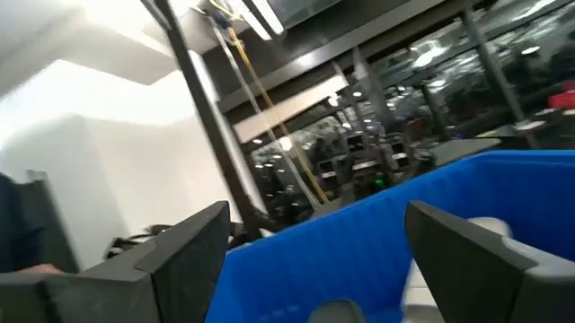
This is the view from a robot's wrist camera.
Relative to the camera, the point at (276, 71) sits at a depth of 4.11 meters.
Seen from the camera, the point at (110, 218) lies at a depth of 2.86 meters.
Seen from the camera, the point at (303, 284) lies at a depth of 0.52 meters.
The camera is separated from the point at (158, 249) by 0.07 meters.
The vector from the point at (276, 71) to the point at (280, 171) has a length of 1.43 meters.
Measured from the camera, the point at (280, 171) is 4.23 meters away.
